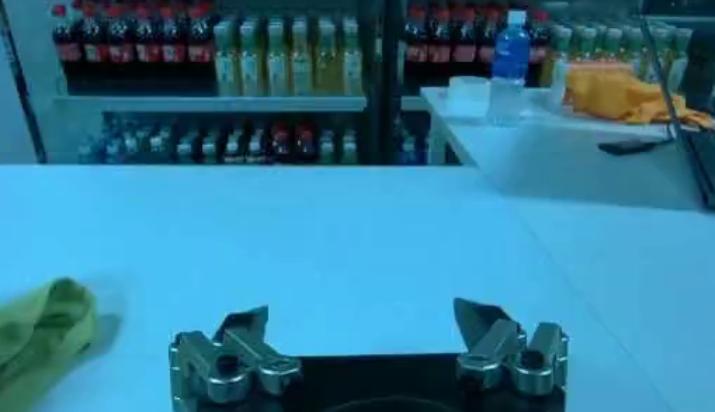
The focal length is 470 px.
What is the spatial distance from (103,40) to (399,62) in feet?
2.676

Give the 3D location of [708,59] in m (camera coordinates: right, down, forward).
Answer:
(1.034, -0.429, 1.374)

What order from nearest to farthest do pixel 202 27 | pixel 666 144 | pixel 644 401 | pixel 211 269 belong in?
1. pixel 644 401
2. pixel 211 269
3. pixel 666 144
4. pixel 202 27

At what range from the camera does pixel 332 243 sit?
488mm

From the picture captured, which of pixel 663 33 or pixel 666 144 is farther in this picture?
pixel 663 33

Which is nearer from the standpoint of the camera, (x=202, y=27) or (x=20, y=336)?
(x=20, y=336)

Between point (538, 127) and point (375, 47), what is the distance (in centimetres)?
51.0

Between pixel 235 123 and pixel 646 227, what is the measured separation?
1322 mm

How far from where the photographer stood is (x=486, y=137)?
33.33 inches

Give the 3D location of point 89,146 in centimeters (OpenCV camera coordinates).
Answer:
(-81.7, -17.9, 140.5)

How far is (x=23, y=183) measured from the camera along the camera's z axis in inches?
24.12

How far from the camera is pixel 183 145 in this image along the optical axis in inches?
55.55

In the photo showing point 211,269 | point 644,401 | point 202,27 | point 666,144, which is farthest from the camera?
point 202,27

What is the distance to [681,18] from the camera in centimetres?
143.5

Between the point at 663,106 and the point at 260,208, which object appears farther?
the point at 663,106

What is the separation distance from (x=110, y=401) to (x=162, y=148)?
1.200 m

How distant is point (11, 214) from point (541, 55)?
1336 millimetres

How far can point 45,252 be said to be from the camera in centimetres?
46.2

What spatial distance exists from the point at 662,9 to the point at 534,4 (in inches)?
16.15

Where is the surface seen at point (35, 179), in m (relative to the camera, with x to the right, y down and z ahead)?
(-0.440, -0.036, 0.629)

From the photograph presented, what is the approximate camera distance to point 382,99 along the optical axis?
1283mm

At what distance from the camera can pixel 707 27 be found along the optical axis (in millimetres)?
1374

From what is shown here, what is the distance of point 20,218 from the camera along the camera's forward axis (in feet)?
1.727
